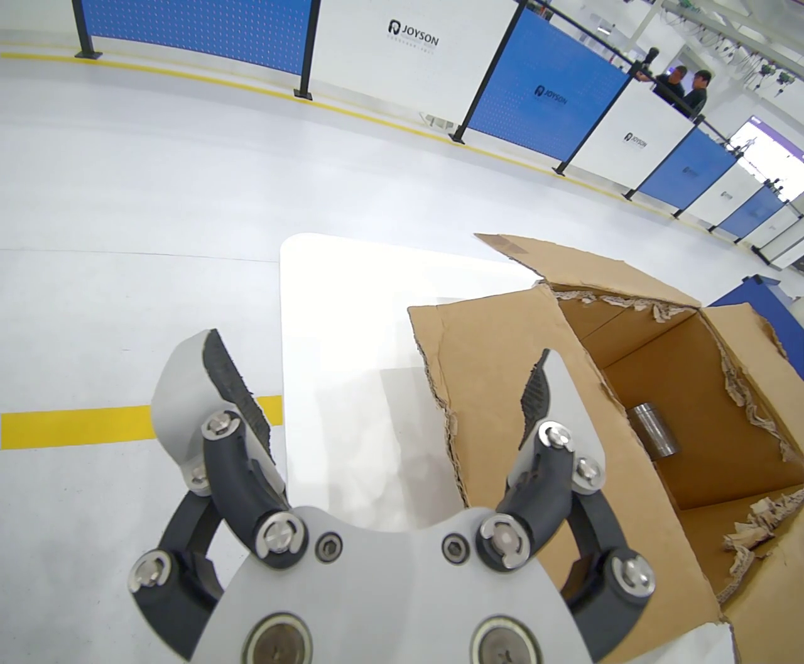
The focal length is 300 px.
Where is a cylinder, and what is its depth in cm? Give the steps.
Position in the image: (654, 427)
Edges: (637, 405), (667, 456)
Span in pixels = sqrt((667 - 637)^2 + (456 - 405)^2) = 59 px
Physical span ≈ 7.1 cm
Depth = focal length * physical span / span in pixels = 300 * 7.1 / 59 = 36.1 cm
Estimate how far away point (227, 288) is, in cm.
110.0
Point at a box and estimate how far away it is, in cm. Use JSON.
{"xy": [502, 376], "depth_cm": 20.9}
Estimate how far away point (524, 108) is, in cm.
268.7
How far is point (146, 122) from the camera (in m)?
1.458
